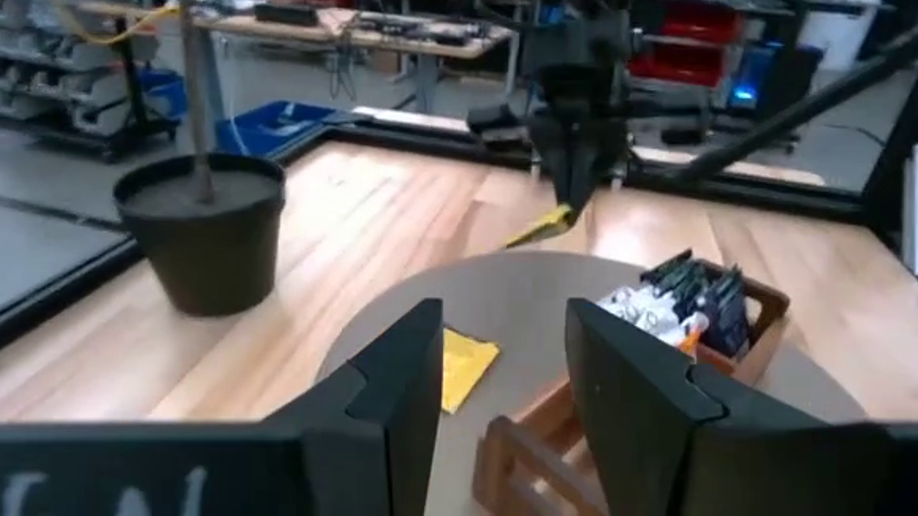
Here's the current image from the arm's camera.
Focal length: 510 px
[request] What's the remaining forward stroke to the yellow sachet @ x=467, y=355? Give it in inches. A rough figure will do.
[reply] 9 inches
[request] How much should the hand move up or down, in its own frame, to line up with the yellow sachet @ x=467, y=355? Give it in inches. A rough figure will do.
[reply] down: 6 inches
